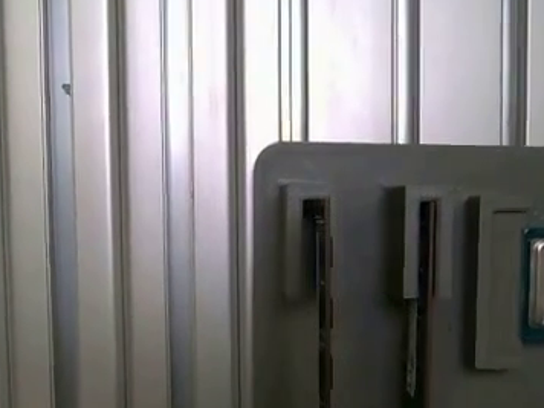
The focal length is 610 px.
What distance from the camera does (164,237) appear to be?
8.10 inches

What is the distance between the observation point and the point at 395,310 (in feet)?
0.654

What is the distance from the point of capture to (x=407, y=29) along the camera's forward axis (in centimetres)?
21.2

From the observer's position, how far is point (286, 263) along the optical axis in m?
0.193

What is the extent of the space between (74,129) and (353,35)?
0.100m

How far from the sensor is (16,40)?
0.204m

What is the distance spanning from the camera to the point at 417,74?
8.34 inches

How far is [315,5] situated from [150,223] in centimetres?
9.3

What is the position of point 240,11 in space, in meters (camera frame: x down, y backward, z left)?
(-0.065, -0.209, 0.010)

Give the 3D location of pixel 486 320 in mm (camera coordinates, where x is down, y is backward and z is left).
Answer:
(38, -194, -70)

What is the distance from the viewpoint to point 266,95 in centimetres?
20.9

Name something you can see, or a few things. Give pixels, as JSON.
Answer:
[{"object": "ram", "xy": [321, 306]}]

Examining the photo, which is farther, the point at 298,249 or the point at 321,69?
the point at 321,69

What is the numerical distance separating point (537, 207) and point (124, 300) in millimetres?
143

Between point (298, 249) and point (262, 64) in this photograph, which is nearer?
point (298, 249)

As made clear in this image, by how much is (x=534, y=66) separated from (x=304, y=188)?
98 mm

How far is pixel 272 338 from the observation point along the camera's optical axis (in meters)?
0.198
